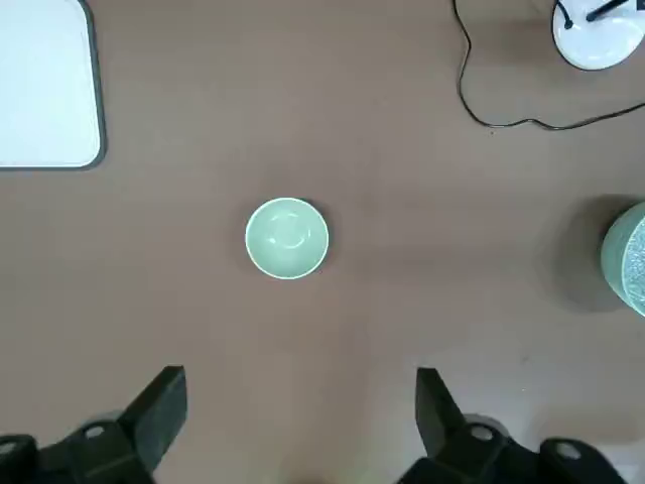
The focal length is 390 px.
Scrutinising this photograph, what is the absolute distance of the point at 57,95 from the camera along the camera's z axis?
22.06 inches

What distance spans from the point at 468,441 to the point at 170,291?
608 millimetres

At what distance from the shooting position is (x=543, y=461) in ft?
0.30

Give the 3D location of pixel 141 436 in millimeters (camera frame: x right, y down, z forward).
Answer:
(-51, 53, 108)

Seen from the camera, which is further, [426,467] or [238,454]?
[238,454]

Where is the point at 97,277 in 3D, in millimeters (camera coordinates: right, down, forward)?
(-363, 48, 621)

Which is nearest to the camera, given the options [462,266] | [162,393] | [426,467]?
[426,467]

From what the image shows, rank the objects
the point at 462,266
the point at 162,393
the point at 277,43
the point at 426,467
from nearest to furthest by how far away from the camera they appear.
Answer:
the point at 426,467
the point at 162,393
the point at 277,43
the point at 462,266

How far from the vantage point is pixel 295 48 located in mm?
565

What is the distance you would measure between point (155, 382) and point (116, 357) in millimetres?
617

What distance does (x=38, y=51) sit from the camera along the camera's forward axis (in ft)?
1.80

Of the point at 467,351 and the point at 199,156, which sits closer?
the point at 199,156

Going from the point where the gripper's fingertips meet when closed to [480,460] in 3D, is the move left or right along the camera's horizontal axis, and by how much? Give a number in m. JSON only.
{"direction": "right", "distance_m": 0.043}

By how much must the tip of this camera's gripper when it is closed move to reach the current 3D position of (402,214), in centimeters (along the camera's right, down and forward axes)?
(13.2, -10.3, 46.4)

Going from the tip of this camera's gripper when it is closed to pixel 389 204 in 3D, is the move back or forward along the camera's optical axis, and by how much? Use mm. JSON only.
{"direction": "forward", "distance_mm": 460}

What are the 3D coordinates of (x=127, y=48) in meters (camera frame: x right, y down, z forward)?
(-0.282, -0.285, 0.556)

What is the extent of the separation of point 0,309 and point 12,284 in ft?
0.15

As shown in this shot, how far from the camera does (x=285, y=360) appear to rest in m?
0.66

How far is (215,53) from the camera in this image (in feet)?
1.84

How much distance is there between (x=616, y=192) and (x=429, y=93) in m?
0.35

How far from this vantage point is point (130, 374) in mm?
656

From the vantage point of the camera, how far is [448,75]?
58.1 cm

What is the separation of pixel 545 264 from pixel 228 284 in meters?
0.52

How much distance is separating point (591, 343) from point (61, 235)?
89.9cm

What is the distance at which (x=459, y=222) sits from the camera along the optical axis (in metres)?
0.63

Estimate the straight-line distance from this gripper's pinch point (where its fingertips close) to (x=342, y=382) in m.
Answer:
0.55

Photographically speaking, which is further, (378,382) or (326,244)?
(378,382)
